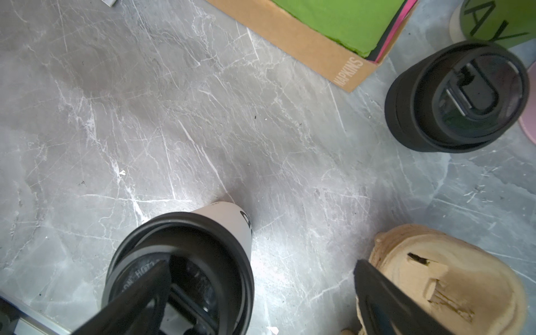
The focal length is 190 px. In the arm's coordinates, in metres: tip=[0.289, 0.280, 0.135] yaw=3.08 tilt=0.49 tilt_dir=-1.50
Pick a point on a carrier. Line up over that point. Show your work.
Carrier: at (452, 275)
Where the gripper would land: (271, 213)
Gap right in the image: about 0.171 m
Gap up in the image: about -0.045 m
Image right, in the arm's axes = (cos(yaw), sin(yaw)) = (cos(3.08), sin(3.08)) = (-0.998, 0.062)
Image up, in the arm's axes = (-sin(yaw), cos(yaw)) = (-0.062, -0.998)
Move = gap right * image right + gap up * image up = 0.171 * (-0.998, 0.062) + (-0.045) * (-0.062, -0.998) = (-0.168, 0.056) m
Goal = tip + move = (0.289, 0.280) + (-0.168, 0.056) = (0.121, 0.336) m
Distance to move = sqrt((-0.168)^2 + 0.056^2) = 0.177 m
Lined up to begin with (within 0.02 m)? 0.177 >= 0.02, so no
